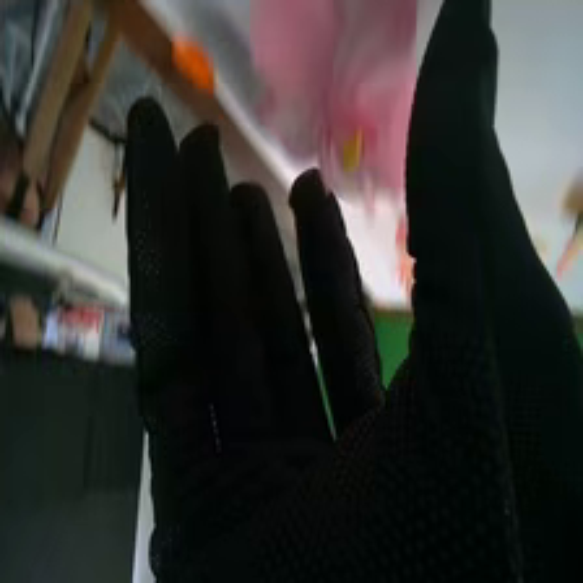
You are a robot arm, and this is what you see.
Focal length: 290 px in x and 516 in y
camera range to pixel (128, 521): 66.7 centimeters
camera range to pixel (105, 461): 63.6 centimeters
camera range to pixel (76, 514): 59.4 centimeters
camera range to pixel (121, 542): 65.4 centimeters
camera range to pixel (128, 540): 66.6 centimeters
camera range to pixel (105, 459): 63.6 centimeters
